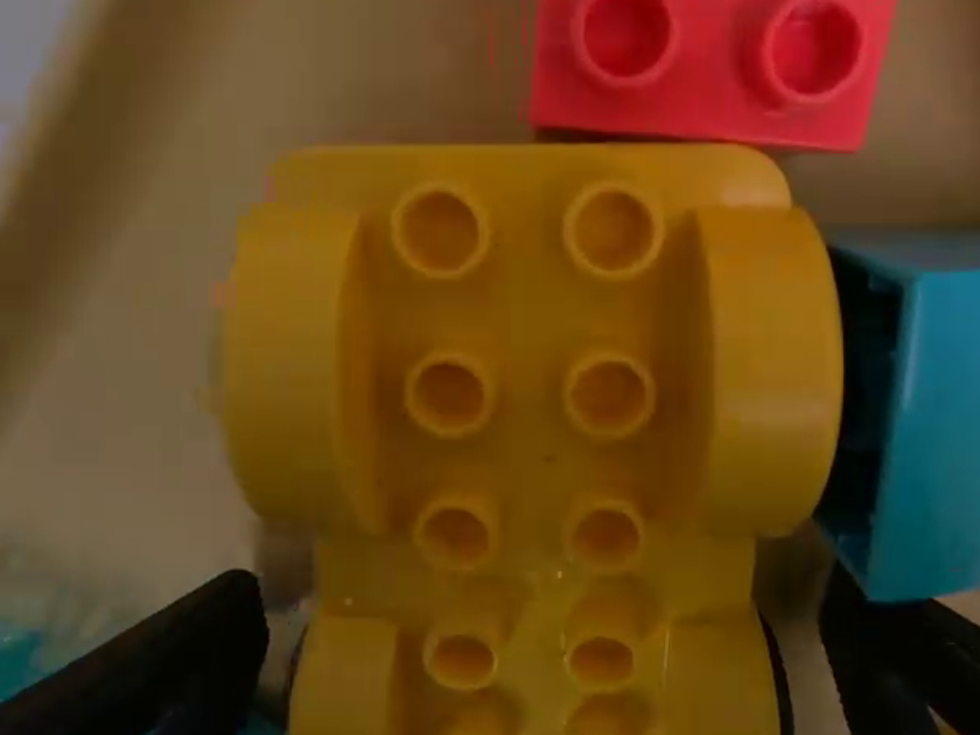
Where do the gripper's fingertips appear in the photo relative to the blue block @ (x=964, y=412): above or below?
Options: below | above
below
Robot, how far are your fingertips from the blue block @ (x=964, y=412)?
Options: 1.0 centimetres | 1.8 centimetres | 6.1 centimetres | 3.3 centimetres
6.1 centimetres
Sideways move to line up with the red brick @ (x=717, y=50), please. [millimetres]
Right 16 millimetres.
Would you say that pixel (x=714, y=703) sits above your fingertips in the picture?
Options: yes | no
no
